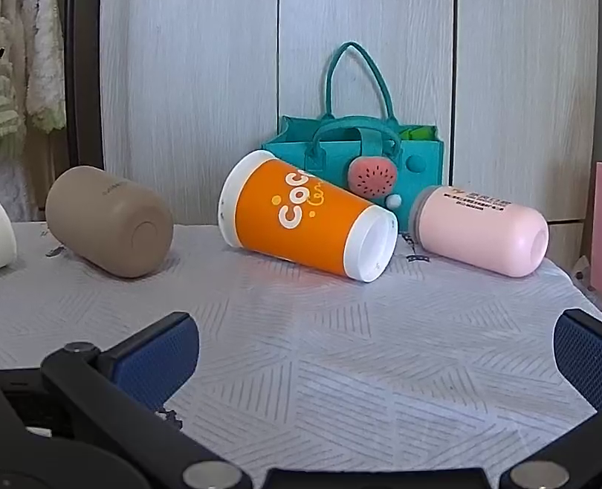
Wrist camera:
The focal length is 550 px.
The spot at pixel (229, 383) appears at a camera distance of 291mm.
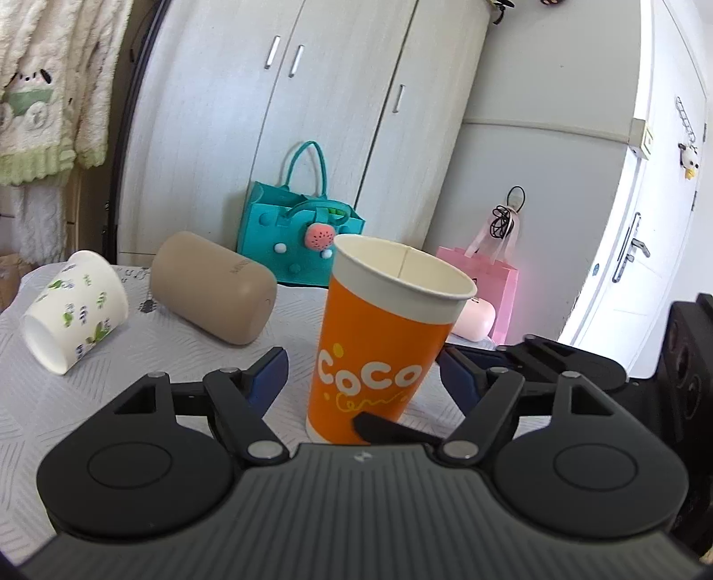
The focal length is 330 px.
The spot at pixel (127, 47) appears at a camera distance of 661mm.
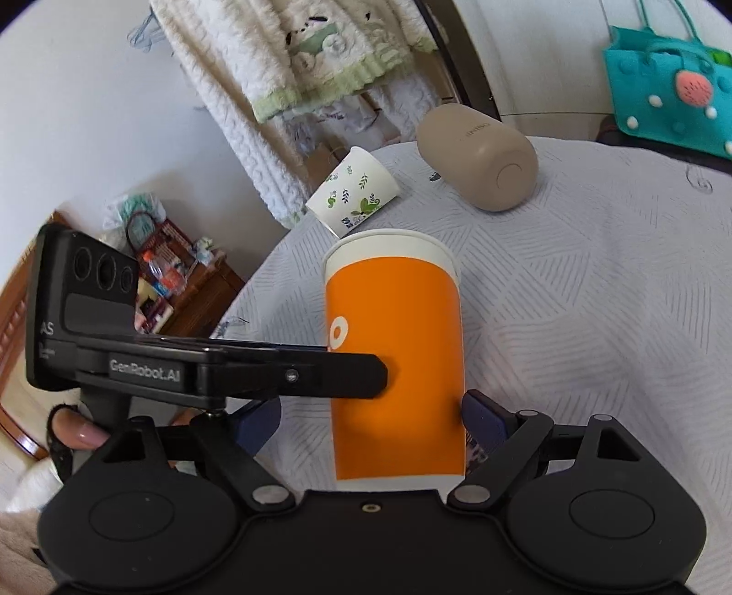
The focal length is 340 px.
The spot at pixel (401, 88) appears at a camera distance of 797mm.
